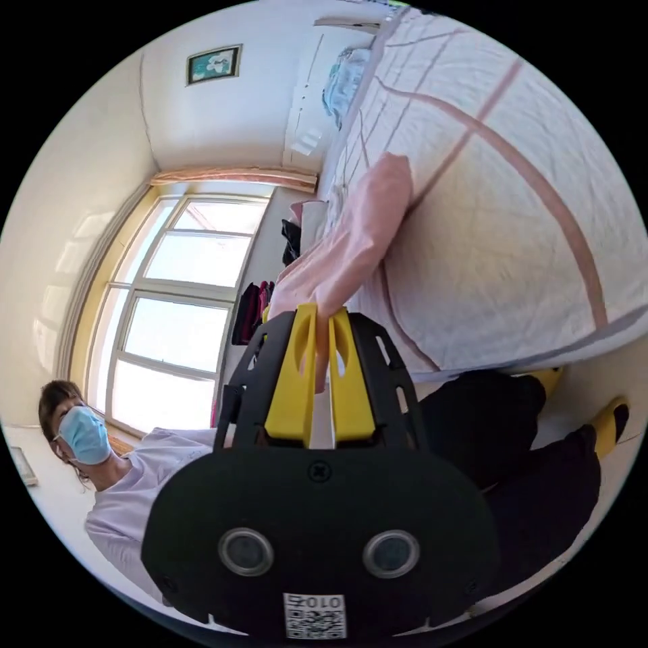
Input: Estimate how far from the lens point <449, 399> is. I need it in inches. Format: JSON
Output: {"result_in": 6.1}
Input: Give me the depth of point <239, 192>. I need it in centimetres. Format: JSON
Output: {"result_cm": 179.1}
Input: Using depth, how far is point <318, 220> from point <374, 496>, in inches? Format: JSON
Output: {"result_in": 26.9}
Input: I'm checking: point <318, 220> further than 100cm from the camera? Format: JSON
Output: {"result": false}
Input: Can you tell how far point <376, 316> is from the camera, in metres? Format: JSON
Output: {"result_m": 0.224}
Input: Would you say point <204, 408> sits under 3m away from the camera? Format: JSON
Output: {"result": true}
